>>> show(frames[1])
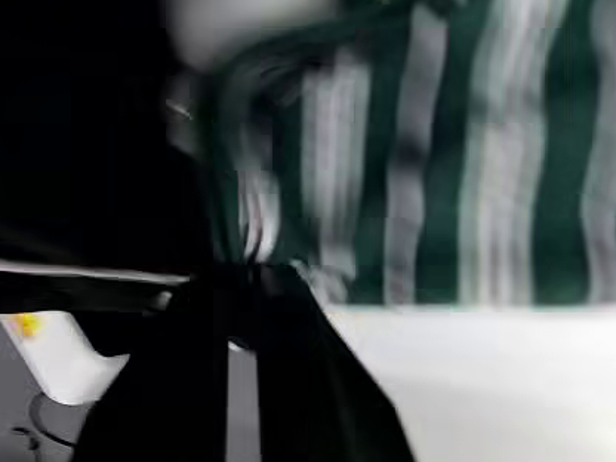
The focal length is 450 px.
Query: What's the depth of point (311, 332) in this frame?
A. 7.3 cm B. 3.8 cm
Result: A.
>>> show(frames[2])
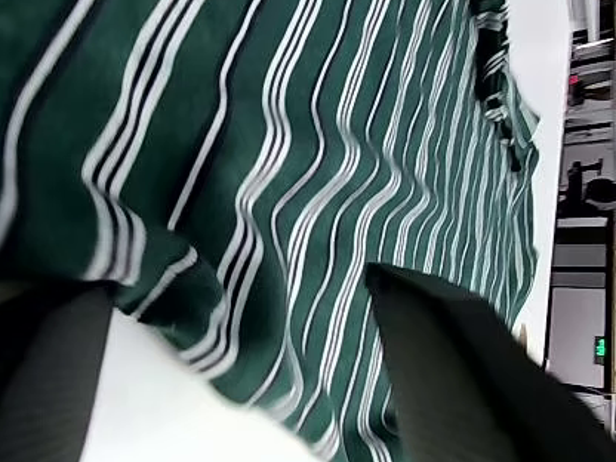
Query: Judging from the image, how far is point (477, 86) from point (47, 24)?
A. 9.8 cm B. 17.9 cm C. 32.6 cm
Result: C.
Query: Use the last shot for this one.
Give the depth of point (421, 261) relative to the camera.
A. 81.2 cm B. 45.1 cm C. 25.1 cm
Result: C.
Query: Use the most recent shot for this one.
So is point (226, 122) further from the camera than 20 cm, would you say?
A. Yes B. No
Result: B.
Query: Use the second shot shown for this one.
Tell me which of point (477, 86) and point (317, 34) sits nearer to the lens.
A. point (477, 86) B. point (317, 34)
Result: B.
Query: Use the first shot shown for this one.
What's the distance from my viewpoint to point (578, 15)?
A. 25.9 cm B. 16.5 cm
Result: B.
